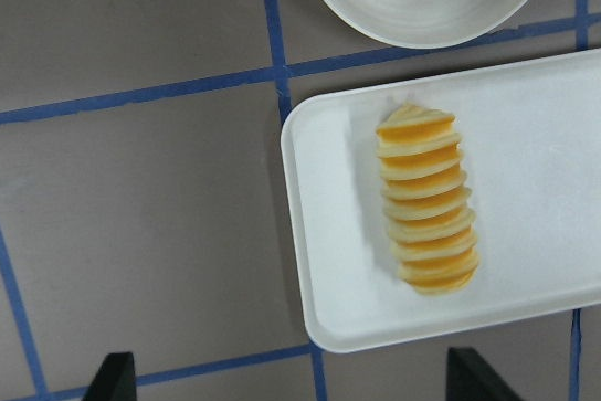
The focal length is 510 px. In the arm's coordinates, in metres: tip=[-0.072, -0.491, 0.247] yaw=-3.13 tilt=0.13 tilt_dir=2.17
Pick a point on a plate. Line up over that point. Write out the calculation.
Plate: at (528, 122)
Going straight down, the gripper lands at: (243, 187)
Gap right in the picture ≈ 0.234 m
Gap up in the picture ≈ 0.047 m
Picture right, in the arm's axes = (cos(yaw), sin(yaw)) = (cos(-3.13), sin(-3.13)) = (-1.000, -0.012)
Picture up, in the arm's axes = (-sin(yaw), cos(yaw)) = (0.012, -1.000)
Move = gap right × picture right + gap up × picture up = 0.234 × (-1.000, -0.012) + 0.047 × (0.012, -1.000) = (-0.233, -0.050) m
New position = tip + move = (-0.072, -0.491) + (-0.233, -0.050) = (-0.305, -0.541) m
Distance to move = √((-0.233)² + (-0.050)²) = 0.238 m
Lined up before the move (within 0.02 m)? 0.238 ≥ 0.02, so no
